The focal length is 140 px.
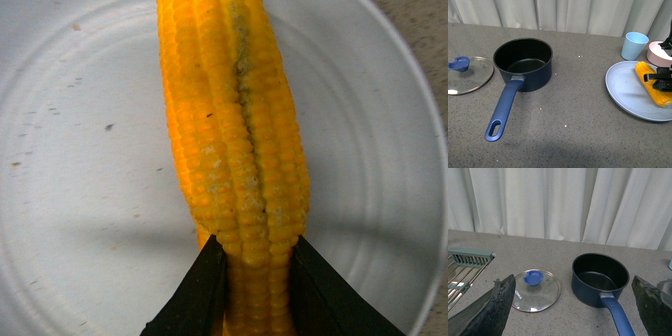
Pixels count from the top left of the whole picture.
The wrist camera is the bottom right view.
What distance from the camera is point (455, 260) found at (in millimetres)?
631

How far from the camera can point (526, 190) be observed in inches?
23.92

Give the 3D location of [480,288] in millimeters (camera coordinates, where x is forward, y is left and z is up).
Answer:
(441, 252, -109)

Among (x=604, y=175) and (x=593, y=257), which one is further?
(x=604, y=175)

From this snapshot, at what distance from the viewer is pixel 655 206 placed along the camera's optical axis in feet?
1.956

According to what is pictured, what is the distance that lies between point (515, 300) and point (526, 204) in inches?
17.20

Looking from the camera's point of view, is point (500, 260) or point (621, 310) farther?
point (500, 260)

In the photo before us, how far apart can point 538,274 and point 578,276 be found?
5.94 inches

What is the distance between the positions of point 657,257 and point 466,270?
2.869 ft

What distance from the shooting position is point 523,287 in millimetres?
450

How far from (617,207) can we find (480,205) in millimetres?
637

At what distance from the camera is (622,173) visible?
55.2cm

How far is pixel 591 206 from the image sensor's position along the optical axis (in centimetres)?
60.1

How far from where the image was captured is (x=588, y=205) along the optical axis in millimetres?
628

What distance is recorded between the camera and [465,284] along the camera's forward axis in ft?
1.536

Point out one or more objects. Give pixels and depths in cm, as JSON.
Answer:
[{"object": "metal rack", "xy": [463, 269], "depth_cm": 60.6}]

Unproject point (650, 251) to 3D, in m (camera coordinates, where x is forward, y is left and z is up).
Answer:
(0.692, -0.453, 0.014)

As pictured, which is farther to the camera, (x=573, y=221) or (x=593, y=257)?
(x=573, y=221)
